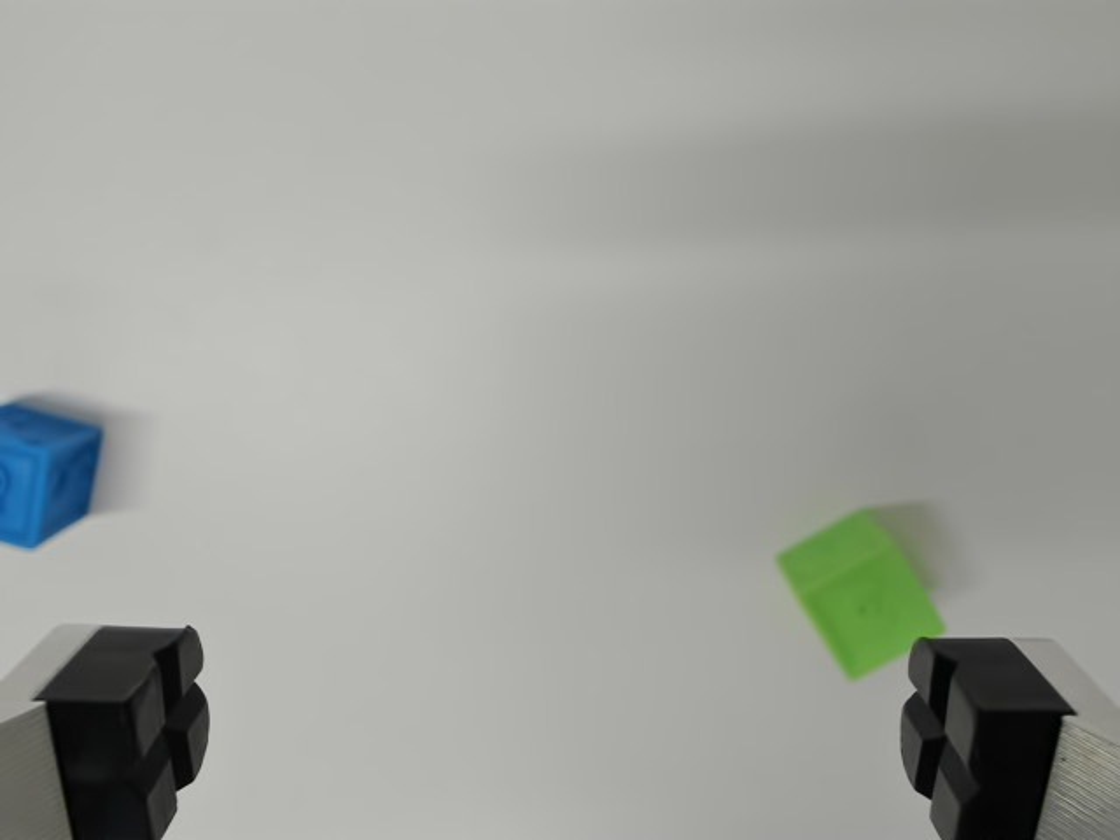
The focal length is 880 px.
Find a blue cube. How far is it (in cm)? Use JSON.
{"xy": [44, 473], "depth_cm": 43.4}
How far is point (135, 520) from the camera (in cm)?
49.1
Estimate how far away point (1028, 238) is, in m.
0.448
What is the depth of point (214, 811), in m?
0.524
